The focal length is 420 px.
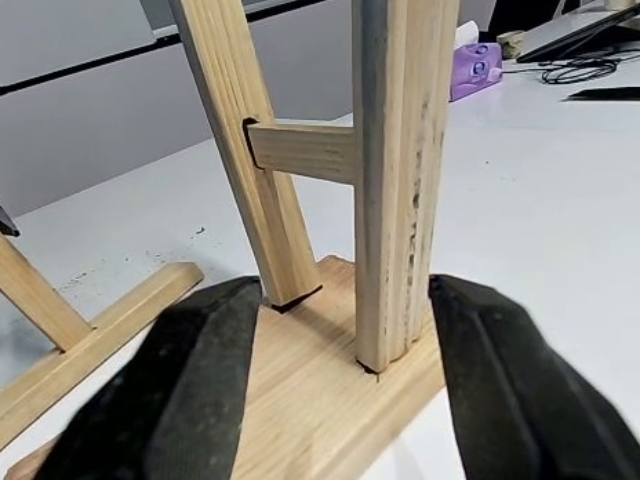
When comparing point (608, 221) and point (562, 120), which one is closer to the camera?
point (608, 221)

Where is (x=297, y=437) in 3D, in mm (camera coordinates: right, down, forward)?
(-10, 91, 190)

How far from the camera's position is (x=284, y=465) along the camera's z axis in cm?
18.0

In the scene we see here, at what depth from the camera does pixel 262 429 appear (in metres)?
0.200

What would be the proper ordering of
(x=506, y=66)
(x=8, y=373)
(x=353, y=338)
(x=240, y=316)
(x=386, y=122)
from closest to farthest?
1. (x=240, y=316)
2. (x=386, y=122)
3. (x=353, y=338)
4. (x=8, y=373)
5. (x=506, y=66)

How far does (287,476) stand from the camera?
17.5cm

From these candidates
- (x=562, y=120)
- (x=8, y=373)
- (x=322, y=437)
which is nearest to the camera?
(x=322, y=437)

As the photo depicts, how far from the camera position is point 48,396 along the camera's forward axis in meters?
0.297

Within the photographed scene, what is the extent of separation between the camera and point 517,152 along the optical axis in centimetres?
44.2

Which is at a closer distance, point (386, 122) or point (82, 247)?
point (386, 122)

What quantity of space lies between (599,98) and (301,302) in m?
0.484

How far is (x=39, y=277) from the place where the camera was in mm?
307

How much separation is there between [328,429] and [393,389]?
1.41 inches

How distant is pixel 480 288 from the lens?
0.275ft

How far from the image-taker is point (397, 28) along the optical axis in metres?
0.130

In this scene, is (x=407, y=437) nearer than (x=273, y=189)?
Yes

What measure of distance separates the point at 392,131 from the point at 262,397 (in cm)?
15.0

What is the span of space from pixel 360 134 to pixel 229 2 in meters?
0.127

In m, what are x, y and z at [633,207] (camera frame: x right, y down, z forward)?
(0.234, -0.025, 0.295)

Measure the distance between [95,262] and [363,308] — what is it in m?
0.412

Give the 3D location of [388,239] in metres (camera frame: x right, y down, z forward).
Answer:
(0.028, 0.000, 0.168)

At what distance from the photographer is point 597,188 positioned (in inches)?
13.10

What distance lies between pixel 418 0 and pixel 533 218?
24.6cm
